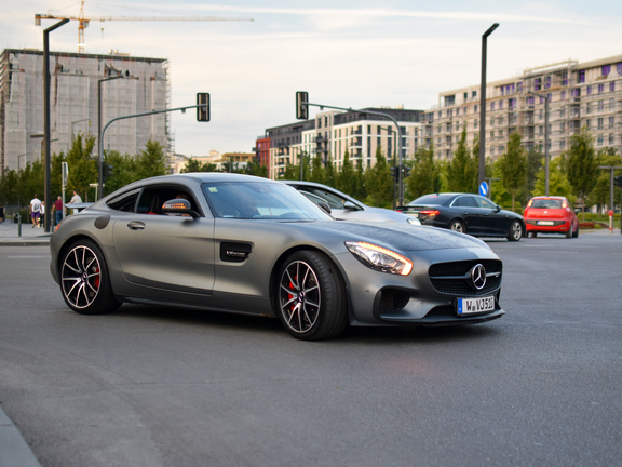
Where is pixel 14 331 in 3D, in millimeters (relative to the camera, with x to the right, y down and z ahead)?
(-2553, 842, 6640)

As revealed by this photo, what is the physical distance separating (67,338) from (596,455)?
4317 millimetres

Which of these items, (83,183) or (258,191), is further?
(83,183)

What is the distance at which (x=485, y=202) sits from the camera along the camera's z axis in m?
24.1

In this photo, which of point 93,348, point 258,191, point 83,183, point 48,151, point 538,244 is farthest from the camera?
point 83,183

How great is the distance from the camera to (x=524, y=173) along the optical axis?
54.5 m

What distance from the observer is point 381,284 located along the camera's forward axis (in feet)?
19.2

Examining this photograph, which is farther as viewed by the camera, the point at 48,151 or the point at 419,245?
the point at 48,151

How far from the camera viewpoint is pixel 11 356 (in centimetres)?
557

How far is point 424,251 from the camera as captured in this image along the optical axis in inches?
240

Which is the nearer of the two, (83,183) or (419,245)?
(419,245)

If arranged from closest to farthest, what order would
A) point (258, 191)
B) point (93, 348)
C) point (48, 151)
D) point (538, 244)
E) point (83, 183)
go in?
point (93, 348) → point (258, 191) → point (538, 244) → point (48, 151) → point (83, 183)

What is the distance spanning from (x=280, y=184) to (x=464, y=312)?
2464 millimetres

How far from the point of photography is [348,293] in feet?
19.4

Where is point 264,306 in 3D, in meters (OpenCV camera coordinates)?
(-0.39, 0.60, 6.36)

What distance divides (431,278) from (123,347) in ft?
7.94

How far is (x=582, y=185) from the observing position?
52897mm

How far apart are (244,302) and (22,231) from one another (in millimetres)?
27850

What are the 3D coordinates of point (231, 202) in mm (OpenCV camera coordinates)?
(-719, -279, 7004)

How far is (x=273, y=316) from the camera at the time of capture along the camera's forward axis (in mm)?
6403

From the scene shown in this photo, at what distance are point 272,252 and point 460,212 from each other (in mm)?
17209

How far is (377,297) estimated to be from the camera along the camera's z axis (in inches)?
230

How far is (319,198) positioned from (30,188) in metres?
60.3
